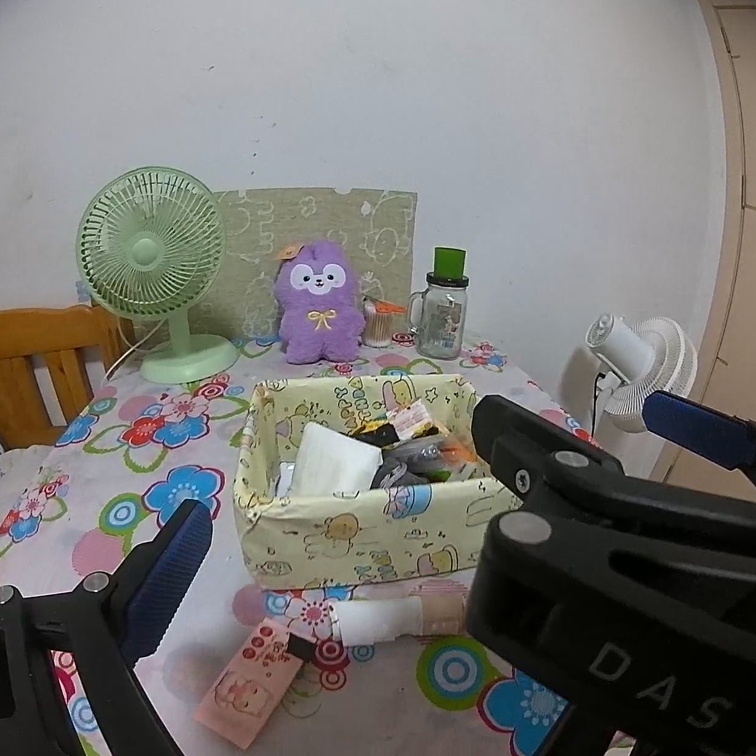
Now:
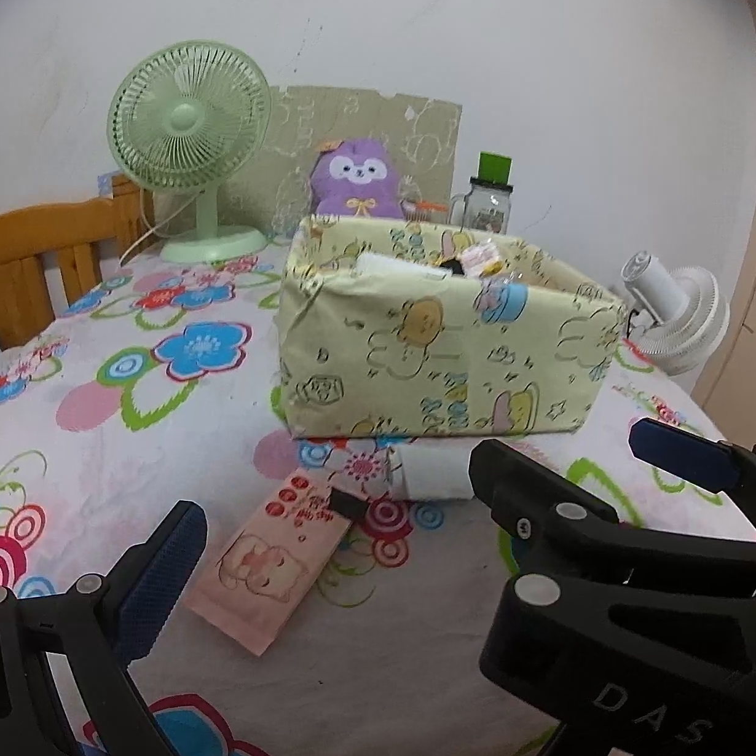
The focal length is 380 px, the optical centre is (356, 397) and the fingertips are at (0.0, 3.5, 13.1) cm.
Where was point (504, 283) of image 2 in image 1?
[409, 489]
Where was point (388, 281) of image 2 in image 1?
[310, 507]
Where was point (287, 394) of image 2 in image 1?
[250, 568]
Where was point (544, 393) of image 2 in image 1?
[461, 548]
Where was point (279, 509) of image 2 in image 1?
[252, 653]
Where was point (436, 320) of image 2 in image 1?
[353, 526]
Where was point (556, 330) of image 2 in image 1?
[464, 509]
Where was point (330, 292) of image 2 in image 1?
[268, 518]
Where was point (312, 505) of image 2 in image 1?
[275, 649]
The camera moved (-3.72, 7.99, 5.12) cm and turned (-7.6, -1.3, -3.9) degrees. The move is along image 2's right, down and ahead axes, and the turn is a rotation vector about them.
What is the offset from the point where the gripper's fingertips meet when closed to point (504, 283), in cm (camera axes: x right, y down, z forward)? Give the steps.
Same point in image 1: (409, 489)
Lens distortion: too large to triangulate
Depth ≈ 16.3 cm
Right of the camera ≈ 7.0 cm
Down from the camera ≈ -5.4 cm
From the fingertips = (right, down, depth) - fingertips = (7.0, -5.4, 16.3) - (0.0, 3.5, 13.1) = (7.0, -8.9, 3.2) cm
Between the fingers? no
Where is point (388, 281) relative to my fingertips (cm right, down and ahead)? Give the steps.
Same point in image 1: (310, 507)
Lens distortion: small
Corrected for the turn = (310, 507) rotated by (7.6, 1.3, 3.9) degrees = (314, 451)
Shift in y = 451 - 281 = 170 px
Pixels from centre = 451 - 397 = 54 px
Depth = (focal length × move down - pixels from centre × move ahead) / shift = (380 × 7.99 - 54 × 5.12) / 170 = (3036.2 - 276.48) / 170 = 2759.72 / 170 = 16.2 cm
Right of the camera ≈ 1.4 cm
Down from the camera ≈ -5.1 cm
From the fingertips = (right, down, depth) - fingertips = (1.4, -5.1, 16.2) - (0.0, 3.5, 13.1) = (1.4, -8.6, 3.1) cm
Between the fingers? no
